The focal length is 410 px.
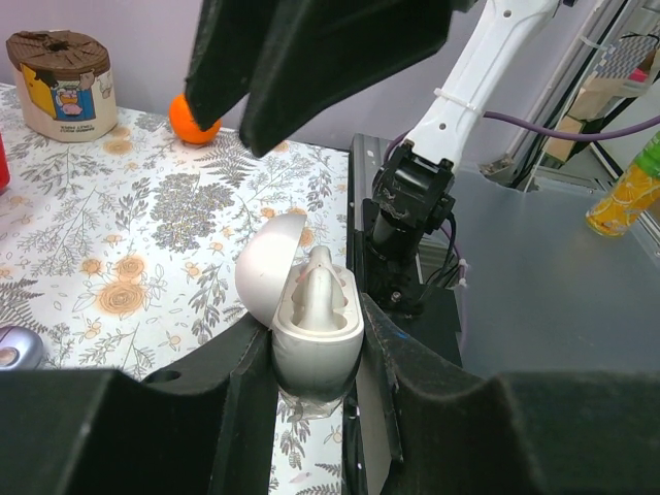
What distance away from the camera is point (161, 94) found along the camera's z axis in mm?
690

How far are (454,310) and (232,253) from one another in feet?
0.905

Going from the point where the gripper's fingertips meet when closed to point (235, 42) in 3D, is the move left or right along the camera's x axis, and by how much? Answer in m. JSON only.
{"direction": "left", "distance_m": 0.024}

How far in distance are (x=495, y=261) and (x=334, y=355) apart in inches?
21.07

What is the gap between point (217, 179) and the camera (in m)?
0.578

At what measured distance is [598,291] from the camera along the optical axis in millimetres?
571

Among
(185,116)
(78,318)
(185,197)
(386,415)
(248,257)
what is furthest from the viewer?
(185,116)

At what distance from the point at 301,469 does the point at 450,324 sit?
0.781 feet

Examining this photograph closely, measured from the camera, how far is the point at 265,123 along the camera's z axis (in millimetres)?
110

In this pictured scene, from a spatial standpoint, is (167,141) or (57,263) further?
(167,141)

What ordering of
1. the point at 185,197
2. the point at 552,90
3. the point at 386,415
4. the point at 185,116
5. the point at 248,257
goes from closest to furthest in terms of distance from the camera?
the point at 386,415 → the point at 248,257 → the point at 185,197 → the point at 185,116 → the point at 552,90

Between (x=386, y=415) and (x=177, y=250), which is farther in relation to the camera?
(x=177, y=250)

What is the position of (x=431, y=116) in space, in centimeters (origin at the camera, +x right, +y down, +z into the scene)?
(11.3, -13.9, 41.6)

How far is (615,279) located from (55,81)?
0.824m

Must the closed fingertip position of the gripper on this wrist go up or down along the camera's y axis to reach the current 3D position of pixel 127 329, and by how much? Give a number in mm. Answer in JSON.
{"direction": "down", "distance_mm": 58}

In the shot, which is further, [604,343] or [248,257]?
[604,343]

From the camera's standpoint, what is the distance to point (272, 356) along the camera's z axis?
0.336 feet

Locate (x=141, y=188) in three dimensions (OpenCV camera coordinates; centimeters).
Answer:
(-23.9, -8.4, 53.4)

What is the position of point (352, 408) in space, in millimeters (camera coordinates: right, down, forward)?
(28, 148, 378)

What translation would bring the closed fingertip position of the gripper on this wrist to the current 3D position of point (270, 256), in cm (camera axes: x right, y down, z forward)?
(-1.1, -1.7, -4.8)

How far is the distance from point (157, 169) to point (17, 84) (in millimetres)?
203

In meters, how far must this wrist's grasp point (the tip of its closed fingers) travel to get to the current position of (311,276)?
0.042

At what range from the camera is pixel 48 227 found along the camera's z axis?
45.7 centimetres

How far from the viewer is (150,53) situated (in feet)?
2.115

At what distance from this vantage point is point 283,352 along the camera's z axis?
9.9 cm

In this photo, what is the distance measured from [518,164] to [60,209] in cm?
71.3

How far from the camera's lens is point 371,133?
736mm
